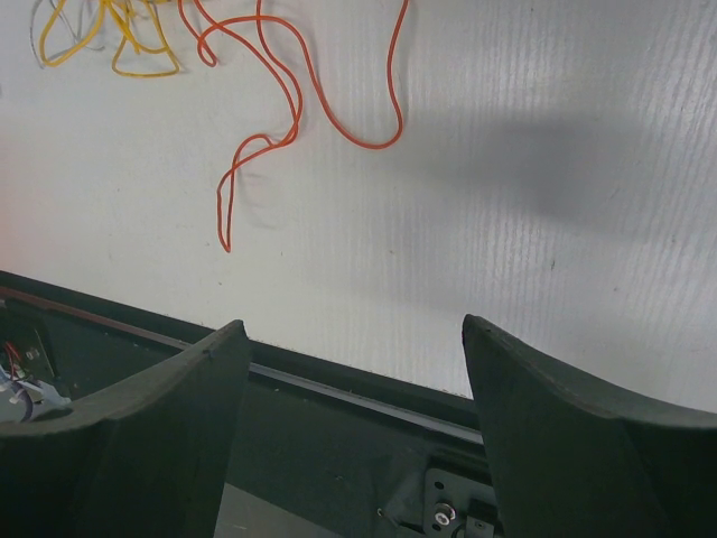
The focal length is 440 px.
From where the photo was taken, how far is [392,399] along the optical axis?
0.915ft

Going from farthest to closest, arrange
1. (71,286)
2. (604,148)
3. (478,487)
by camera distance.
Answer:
(71,286) → (478,487) → (604,148)

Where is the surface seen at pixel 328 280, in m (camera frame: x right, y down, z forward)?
(-0.018, 0.003, 0.261)

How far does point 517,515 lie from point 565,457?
0.03m

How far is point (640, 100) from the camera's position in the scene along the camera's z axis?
6.38 inches

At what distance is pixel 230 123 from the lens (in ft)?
0.81

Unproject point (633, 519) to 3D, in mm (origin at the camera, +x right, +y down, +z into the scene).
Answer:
(40, 36, 63)

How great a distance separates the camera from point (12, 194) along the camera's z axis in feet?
1.24

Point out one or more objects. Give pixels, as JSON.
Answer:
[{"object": "red cable", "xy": [291, 102]}]

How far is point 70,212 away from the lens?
0.35 metres

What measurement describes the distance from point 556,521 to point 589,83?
0.511 ft

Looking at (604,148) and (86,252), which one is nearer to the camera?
(604,148)

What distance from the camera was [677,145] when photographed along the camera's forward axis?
16.2cm

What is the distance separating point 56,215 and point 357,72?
30.1cm

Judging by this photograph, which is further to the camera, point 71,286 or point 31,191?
point 71,286

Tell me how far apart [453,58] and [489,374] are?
0.14 meters

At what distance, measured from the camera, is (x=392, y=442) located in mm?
286

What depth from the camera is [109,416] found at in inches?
2.81
